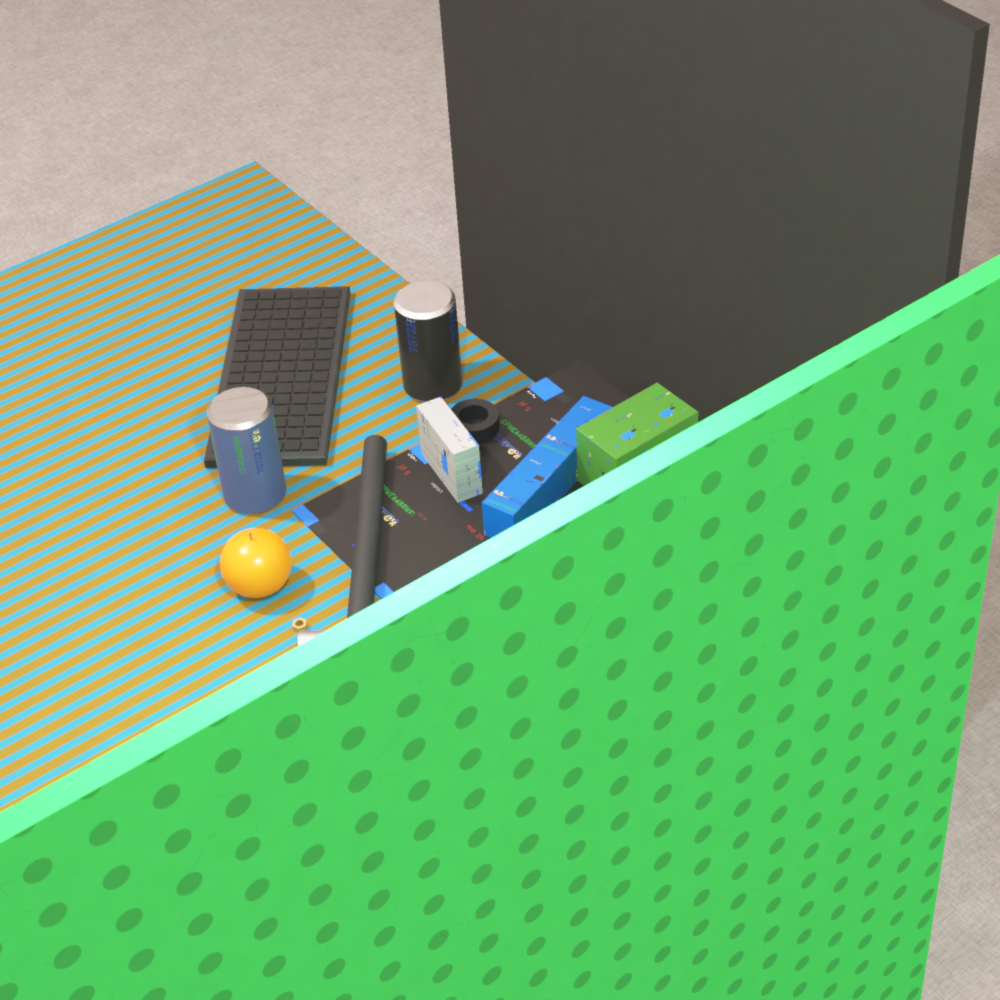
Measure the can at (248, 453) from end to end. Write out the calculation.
True size ~ 13.3 cm
Opposite edges: (235, 388), (260, 512)
Size in pixels = sqrt((260 - 235)**2 + (512 - 388)**2) = 126 px
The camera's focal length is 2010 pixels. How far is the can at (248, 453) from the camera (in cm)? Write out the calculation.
Depth = focal length * true size / size in pixels = 2010 * 13.3 / 126 = 212.2 cm
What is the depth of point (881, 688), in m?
1.705
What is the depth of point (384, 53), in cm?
416.7
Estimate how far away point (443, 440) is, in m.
2.040
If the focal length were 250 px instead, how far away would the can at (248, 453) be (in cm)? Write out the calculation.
Depth = focal length * true size / size in pixels = 250 * 13.3 / 126 = 26.4 cm
